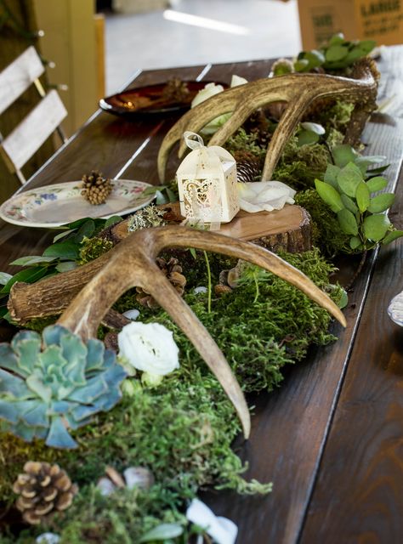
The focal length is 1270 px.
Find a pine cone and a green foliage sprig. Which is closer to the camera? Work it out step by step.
Pine cone: at (42, 490), depth ≈ 109.3 cm
Green foliage sprig: at (327, 56), depth ≈ 210.8 cm
Comparison: 109.3 < 210.8
Closer: pine cone
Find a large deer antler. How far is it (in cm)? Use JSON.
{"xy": [161, 290], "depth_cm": 120.2}
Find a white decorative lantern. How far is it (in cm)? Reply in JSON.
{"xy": [207, 183], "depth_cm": 146.4}
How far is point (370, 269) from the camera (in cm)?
150.0
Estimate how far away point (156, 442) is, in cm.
114.1
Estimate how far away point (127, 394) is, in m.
1.179
